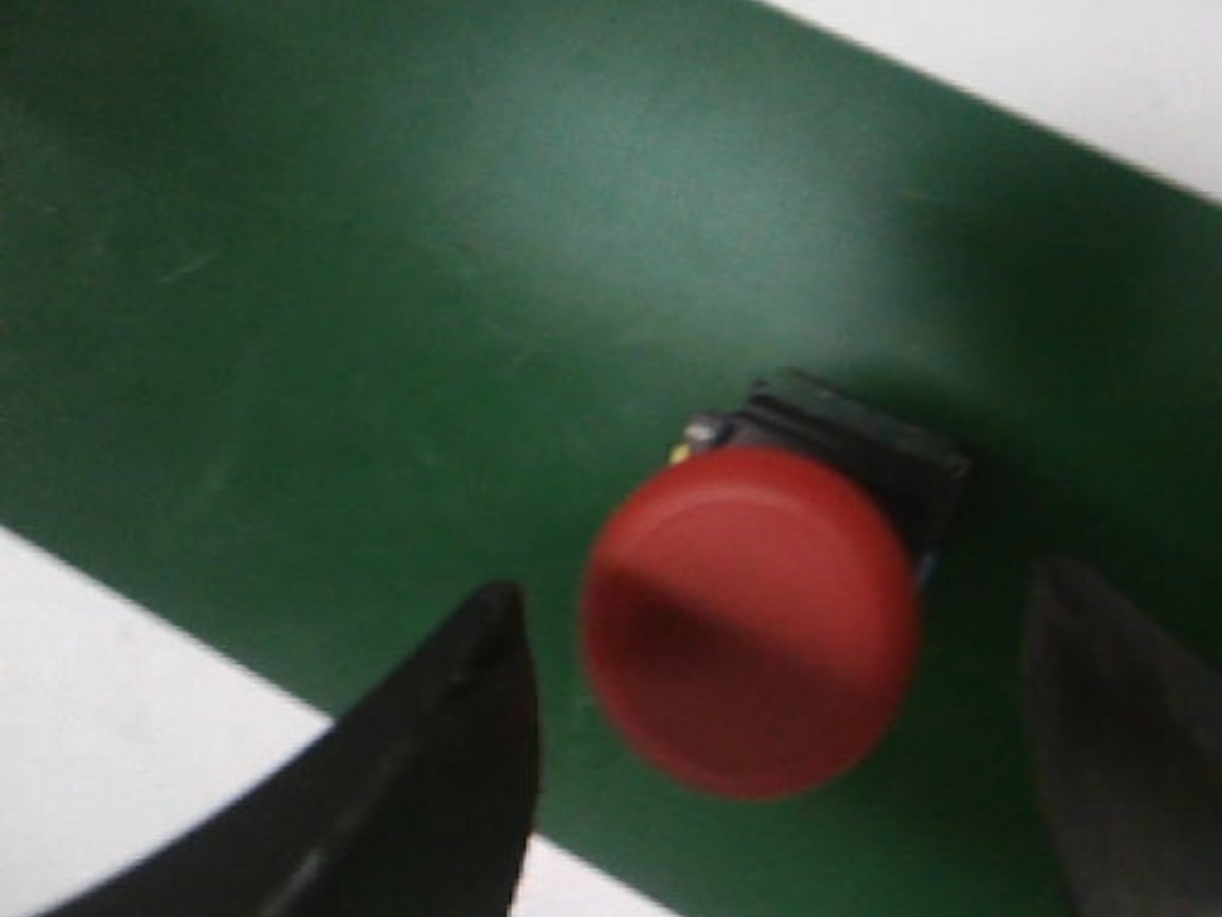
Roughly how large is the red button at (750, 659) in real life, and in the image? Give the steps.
Actual span: about 3.5 cm
Edge pixels: (750, 450), (750, 796)
Apparent span = 796 - 450 = 346 px
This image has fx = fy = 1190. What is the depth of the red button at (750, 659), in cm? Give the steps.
Depth = focal length * actual span / apparent span = 1190 * 3.5 / 346 = 12.0 cm
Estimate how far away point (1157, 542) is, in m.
0.192
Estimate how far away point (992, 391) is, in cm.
19.7
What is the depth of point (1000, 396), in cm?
19.7
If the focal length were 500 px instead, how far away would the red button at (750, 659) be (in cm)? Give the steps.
Depth = focal length * actual span / apparent span = 500 * 3.5 / 346 = 5.1 cm
